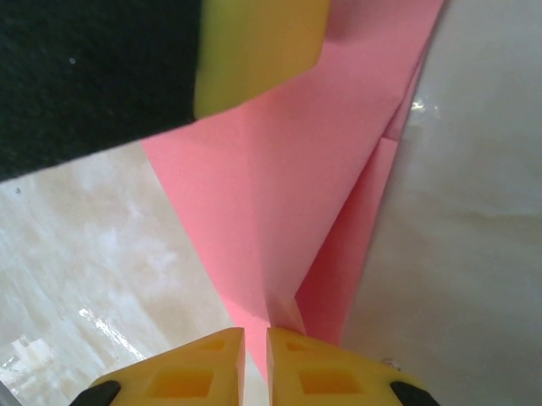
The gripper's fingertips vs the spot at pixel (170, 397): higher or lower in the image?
In the image, the gripper's fingertips appear higher than the spot at pixel (170, 397).
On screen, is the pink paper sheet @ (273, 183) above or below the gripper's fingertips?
In the photo, the pink paper sheet @ (273, 183) is above the gripper's fingertips.
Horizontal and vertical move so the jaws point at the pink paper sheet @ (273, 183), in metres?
You'd go 0.004 m right and 0.038 m up.
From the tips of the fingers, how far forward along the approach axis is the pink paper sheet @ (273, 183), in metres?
0.018 m forward.
